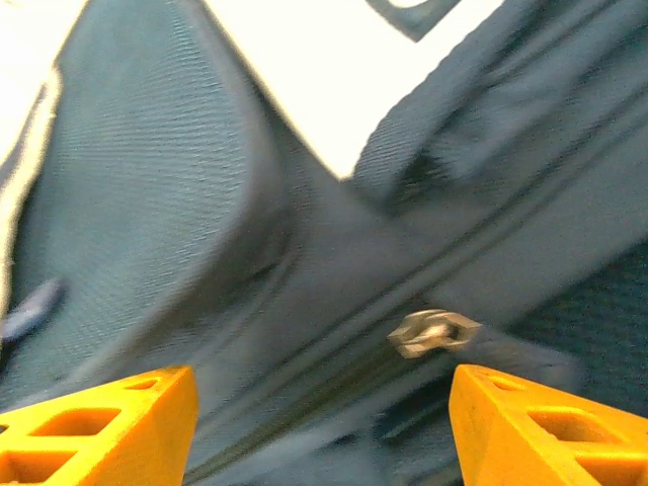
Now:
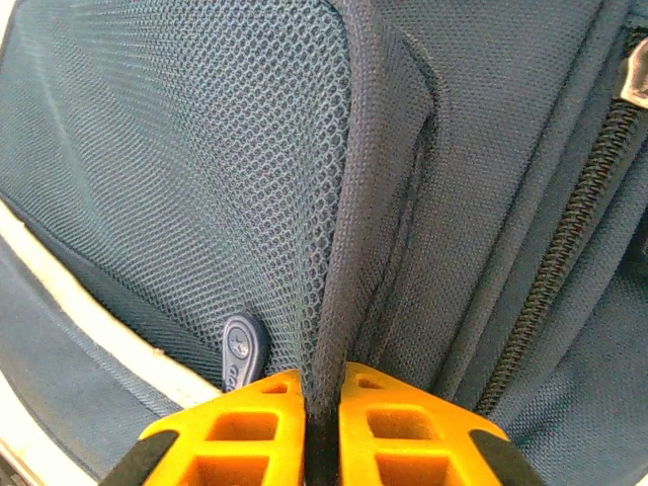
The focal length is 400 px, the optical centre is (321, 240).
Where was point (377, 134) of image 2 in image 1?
moved
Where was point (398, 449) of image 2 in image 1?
on the gripper
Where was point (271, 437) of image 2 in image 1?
on the gripper
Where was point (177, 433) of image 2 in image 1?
on the gripper
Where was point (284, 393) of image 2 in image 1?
on the gripper
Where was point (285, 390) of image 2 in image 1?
on the gripper
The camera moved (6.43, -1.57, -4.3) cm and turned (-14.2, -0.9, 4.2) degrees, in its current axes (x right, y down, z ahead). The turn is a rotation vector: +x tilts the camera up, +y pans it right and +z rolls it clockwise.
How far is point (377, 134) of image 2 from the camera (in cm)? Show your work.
Same point in image 1: it moved, so can't triangulate
Depth ~ 7.2 cm
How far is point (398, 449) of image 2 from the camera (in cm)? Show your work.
Same point in image 1: it moves with the camera, so can't triangulate
Depth ~ 5.9 cm
